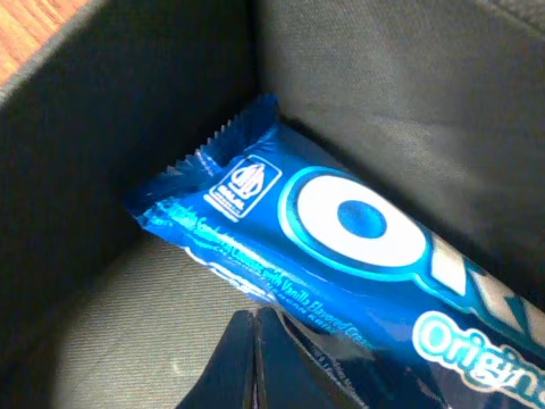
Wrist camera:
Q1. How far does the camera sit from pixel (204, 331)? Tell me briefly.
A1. Looks like 11.5cm.

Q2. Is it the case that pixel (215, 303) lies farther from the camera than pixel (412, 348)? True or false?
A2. true

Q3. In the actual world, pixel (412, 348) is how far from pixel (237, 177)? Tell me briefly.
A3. Approximately 5.3cm.

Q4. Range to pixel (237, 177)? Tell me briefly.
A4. Close to 9.0cm.

